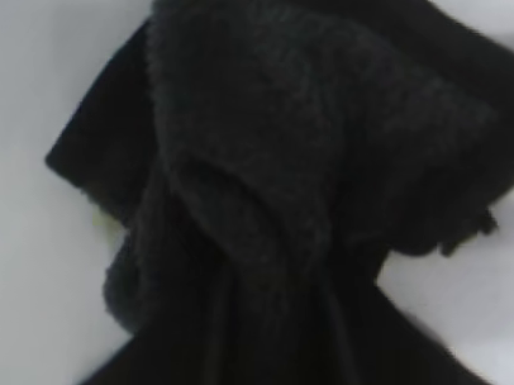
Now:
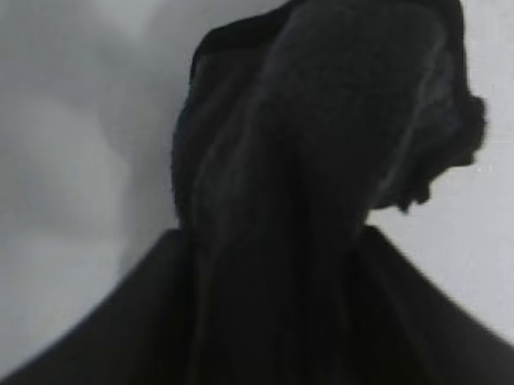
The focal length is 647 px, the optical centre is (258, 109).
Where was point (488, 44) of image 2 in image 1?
out of view
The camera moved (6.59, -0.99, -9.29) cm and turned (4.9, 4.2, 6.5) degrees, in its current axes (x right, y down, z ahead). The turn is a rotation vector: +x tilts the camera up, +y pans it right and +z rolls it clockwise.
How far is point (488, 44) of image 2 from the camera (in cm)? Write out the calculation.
In image 1: out of view, so can't triangulate
Depth ≈ 20.1 cm
